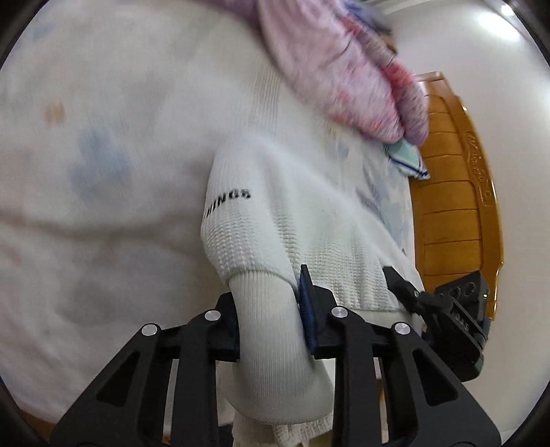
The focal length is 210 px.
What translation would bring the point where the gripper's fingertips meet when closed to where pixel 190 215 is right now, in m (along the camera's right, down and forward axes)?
(-0.110, -0.042, 0.127)

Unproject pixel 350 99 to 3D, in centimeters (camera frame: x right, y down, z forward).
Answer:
(21.4, -35.0, 50.8)

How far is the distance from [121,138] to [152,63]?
148 millimetres

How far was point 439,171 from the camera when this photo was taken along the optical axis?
3.166ft

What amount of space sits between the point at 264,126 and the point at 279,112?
0.069 metres

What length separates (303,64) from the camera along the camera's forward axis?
44.3cm

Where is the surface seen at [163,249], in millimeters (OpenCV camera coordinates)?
(-136, 33, 227)

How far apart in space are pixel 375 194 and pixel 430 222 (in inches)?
23.97

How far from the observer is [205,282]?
0.844 ft

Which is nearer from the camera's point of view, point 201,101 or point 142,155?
point 142,155

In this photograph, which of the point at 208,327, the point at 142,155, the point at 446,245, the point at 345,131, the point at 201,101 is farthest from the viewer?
the point at 446,245

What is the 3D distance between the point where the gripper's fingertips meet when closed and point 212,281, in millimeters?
164

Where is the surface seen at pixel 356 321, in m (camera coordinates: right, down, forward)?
(0.032, 0.040, 0.073)

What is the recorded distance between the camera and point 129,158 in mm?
206

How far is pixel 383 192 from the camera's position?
0.756 meters

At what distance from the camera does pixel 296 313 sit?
0.303ft

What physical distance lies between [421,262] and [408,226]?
0.233m

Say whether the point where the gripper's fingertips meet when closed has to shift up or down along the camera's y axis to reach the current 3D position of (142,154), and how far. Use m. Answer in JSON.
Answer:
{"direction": "up", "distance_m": 0.119}

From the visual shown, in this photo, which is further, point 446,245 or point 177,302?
point 446,245

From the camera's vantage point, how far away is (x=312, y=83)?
0.464m

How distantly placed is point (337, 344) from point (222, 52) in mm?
483

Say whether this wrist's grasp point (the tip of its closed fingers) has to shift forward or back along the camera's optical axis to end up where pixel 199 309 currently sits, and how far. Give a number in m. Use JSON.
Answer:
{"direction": "forward", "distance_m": 0.114}

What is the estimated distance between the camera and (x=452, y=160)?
913 millimetres

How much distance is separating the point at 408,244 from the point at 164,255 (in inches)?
42.35

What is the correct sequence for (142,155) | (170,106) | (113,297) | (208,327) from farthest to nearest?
1. (170,106)
2. (142,155)
3. (113,297)
4. (208,327)

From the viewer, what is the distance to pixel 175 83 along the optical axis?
0.251m

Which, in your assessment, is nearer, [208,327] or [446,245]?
[208,327]
